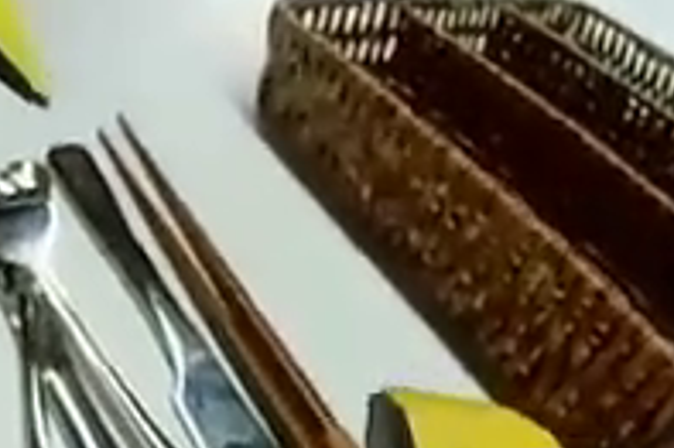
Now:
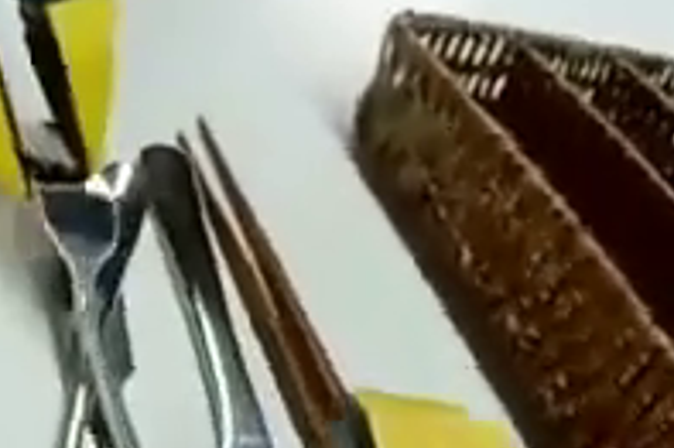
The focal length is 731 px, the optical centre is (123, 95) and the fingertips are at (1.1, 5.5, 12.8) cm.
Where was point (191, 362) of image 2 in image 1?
[135, 312]
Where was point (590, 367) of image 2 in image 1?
[488, 265]
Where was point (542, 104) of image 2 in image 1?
[427, 55]
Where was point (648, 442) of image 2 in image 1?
[545, 317]
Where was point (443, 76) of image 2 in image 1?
[321, 45]
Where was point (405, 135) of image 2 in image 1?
[301, 101]
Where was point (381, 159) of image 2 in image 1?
[283, 124]
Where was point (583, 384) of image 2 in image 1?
[484, 281]
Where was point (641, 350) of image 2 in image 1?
[528, 244]
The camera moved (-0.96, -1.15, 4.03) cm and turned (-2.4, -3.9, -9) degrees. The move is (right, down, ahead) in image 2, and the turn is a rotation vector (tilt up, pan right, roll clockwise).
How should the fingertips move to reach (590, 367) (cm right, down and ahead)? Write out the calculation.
Match in image 1: (488, 265)
Lens distortion: too large to triangulate
Depth by eye ≈ 15.7 cm
Right of the camera ≈ 12.6 cm
Down from the camera ≈ 7.4 cm
Offset = (right, down, depth) - fingertips = (12.6, 7.4, 15.7) - (1.1, 5.5, 12.8) = (11.5, 1.9, 2.9) cm
Between the fingers? no
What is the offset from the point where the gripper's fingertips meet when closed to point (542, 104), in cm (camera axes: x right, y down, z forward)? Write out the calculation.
Match in image 1: (427, 55)
Lens distortion: too large to triangulate
Depth by eye ≈ 28.0 cm
Right of the camera ≈ 18.2 cm
Down from the camera ≈ 0.4 cm
Offset = (right, down, depth) - fingertips = (18.2, 0.4, 28.0) - (1.1, 5.5, 12.8) = (17.1, -5.1, 15.2) cm
Between the fingers? no
